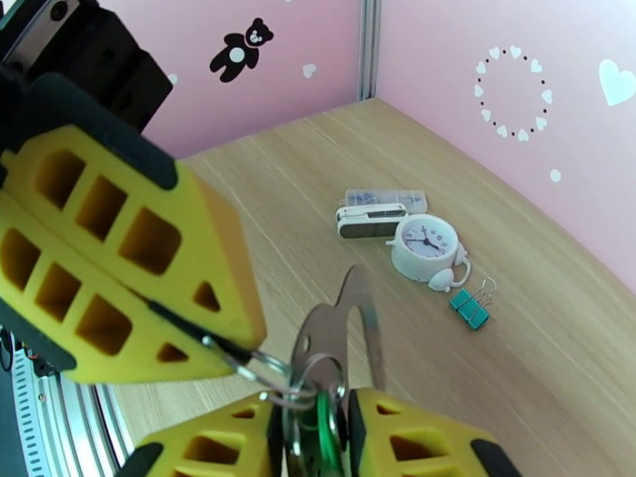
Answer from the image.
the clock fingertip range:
41.7 cm.
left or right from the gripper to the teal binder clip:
Right.
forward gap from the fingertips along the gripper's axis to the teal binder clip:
27.3 cm.
